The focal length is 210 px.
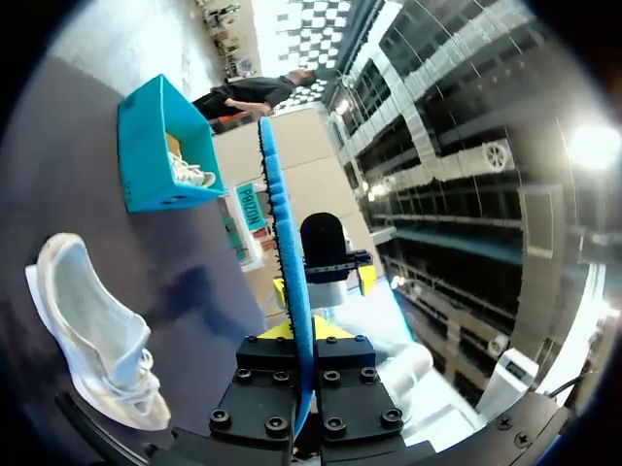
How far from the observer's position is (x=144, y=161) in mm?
292

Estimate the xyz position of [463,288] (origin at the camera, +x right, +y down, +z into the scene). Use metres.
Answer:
(4.095, 1.360, 4.233)

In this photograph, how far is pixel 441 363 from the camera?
5.085 metres

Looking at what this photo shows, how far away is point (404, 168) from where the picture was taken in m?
5.315

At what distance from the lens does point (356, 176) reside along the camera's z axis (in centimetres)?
748.5

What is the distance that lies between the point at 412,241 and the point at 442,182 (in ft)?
7.228

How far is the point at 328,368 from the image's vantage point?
0.072 meters

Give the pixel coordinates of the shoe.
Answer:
(98,340)

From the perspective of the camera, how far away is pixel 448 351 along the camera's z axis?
4846 mm

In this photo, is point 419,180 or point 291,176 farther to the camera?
point 419,180

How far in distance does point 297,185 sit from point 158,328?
222.6 cm

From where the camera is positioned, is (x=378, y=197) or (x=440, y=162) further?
(x=378, y=197)

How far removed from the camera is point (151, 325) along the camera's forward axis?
28.1 centimetres

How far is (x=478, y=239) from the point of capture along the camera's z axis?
11.677 ft

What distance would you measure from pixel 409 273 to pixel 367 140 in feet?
15.604

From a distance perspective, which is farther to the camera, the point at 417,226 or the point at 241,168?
the point at 417,226

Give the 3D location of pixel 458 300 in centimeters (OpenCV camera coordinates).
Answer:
(420.7, 177.2, 449.8)

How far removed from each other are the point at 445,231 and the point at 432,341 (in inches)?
148.18

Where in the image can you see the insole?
(287, 252)
